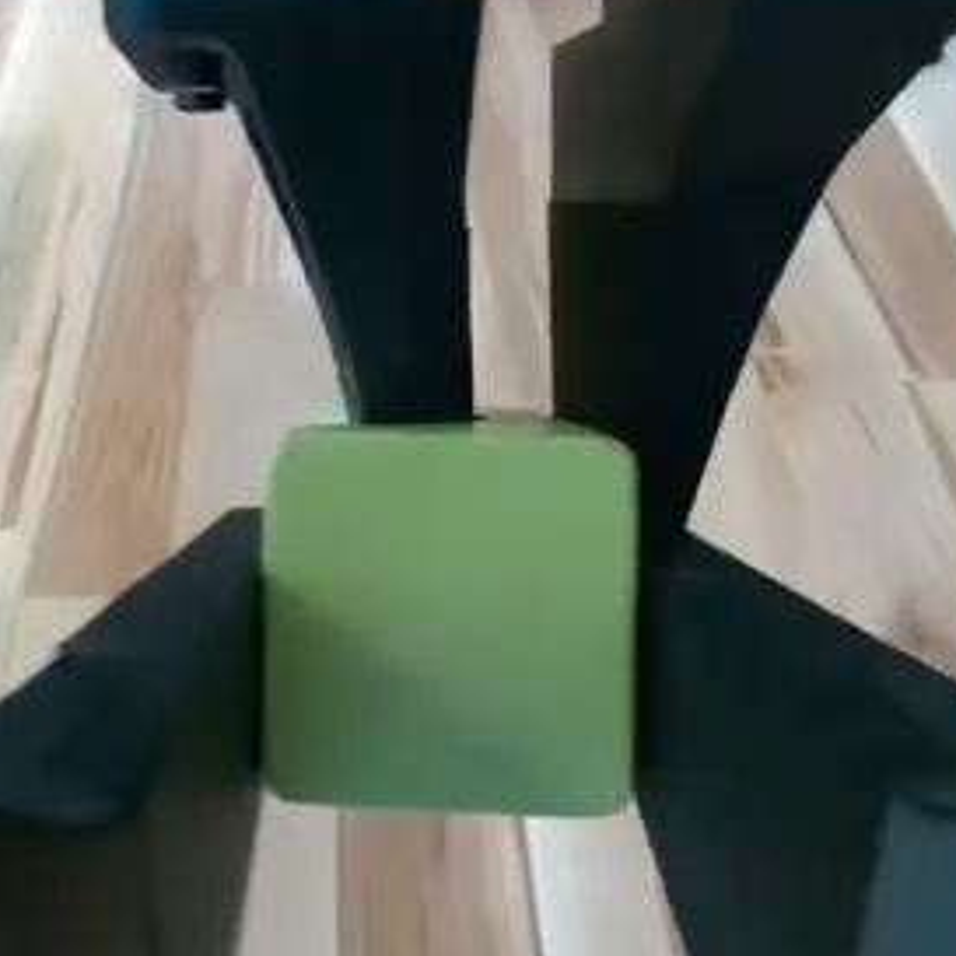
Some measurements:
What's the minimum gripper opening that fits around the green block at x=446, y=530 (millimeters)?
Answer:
Measured across, the green block at x=446, y=530 comes to 29 millimeters.
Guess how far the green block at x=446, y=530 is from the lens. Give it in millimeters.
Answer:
From the look of it, the green block at x=446, y=530 is 90 millimeters from the camera.
